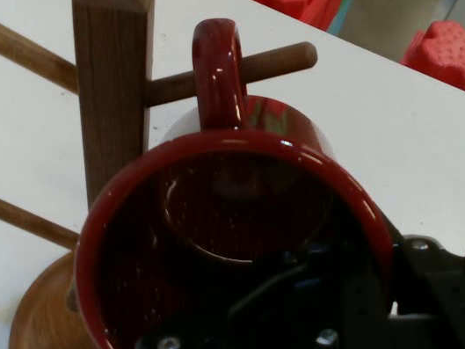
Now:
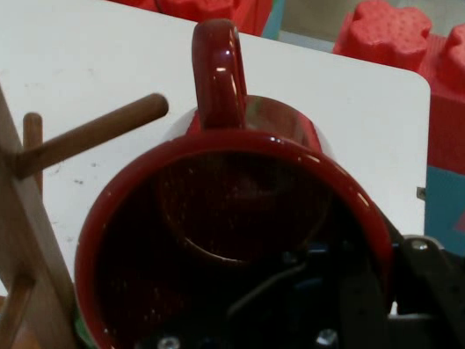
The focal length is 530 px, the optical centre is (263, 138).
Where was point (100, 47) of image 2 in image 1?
[176, 14]
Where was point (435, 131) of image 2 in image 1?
out of view
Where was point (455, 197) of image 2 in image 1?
out of view
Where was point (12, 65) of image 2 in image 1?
hidden
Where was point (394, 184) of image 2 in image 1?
[449, 207]
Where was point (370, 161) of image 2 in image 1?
[428, 180]
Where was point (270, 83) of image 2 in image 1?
[337, 83]
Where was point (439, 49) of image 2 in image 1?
out of view
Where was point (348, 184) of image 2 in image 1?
on the gripper
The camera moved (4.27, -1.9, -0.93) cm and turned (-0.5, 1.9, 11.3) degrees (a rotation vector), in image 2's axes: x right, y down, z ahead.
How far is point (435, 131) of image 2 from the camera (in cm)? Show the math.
Same point in image 1: out of view, so can't triangulate
Depth by eye ≈ 81.2 cm
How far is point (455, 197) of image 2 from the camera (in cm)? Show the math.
Same point in image 1: out of view, so can't triangulate
Depth by eye ≈ 90.2 cm
